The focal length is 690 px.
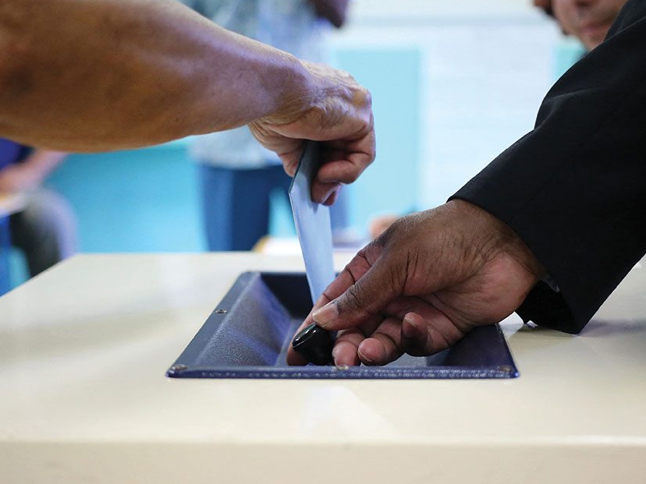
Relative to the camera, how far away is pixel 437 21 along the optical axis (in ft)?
10.7

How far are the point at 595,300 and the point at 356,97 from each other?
1.16 ft

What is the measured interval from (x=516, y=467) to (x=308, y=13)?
6.31ft

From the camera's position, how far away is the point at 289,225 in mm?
3525

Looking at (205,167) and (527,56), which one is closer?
(205,167)

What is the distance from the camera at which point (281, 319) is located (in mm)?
839

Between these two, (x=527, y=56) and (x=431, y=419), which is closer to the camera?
(x=431, y=419)

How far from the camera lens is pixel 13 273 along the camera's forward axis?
3.53m

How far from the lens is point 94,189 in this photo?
139 inches

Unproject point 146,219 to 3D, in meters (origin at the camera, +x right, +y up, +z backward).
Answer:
(-0.91, 0.12, -3.58)

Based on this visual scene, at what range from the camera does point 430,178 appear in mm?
3422

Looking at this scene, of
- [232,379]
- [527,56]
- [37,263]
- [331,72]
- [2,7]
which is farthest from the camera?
[527,56]

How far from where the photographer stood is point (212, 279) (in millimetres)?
869

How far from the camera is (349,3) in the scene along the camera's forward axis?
2.16m

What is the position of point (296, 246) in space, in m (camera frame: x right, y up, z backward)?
(-0.07, -0.01, -1.84)

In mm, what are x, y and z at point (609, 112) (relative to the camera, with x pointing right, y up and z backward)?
(248, 112, -595)

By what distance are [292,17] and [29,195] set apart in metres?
1.34

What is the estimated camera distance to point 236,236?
7.33ft

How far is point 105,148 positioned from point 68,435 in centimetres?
21

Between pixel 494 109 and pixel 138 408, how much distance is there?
312 cm

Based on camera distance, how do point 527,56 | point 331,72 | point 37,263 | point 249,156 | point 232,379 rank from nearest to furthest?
point 232,379, point 331,72, point 249,156, point 37,263, point 527,56

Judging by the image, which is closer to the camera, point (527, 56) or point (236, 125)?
point (236, 125)

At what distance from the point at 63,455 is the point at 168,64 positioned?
0.27 meters
